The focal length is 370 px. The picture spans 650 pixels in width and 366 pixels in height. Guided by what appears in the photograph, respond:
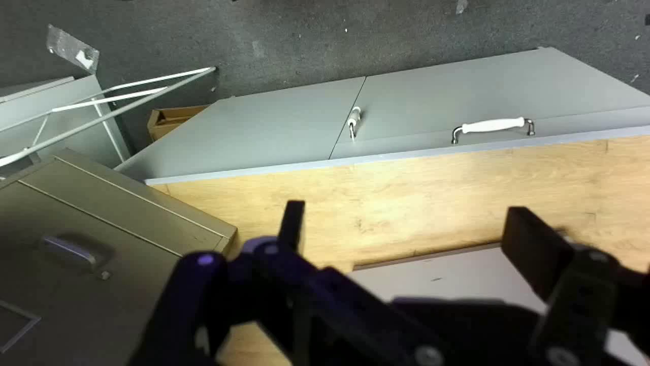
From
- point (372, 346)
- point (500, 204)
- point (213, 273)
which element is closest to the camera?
point (372, 346)

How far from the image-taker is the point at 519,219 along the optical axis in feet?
0.488

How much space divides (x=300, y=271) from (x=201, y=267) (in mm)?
28

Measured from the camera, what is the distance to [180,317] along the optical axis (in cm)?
8.6

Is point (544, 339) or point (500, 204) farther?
point (500, 204)

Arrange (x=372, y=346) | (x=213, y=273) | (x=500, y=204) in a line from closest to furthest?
1. (x=372, y=346)
2. (x=213, y=273)
3. (x=500, y=204)

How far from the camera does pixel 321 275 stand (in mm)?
96

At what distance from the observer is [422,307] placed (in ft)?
0.319

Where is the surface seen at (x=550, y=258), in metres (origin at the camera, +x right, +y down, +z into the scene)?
(0.075, 0.025, 0.126)

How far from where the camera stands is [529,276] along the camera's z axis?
13.9 cm

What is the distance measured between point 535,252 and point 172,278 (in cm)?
12.1

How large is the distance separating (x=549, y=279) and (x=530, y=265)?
0.036 feet

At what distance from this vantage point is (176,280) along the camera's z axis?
0.326 feet

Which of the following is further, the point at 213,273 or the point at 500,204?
the point at 500,204

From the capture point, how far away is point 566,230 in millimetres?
534

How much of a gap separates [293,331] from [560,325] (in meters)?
0.063

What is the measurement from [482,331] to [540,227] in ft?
0.209

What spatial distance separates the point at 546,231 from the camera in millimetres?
129

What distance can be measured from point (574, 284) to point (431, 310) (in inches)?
1.43

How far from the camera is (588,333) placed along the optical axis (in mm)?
75

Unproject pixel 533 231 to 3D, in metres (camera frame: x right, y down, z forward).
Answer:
(0.076, 0.017, 0.137)

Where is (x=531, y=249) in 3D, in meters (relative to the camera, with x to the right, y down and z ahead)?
(0.075, 0.024, 0.137)
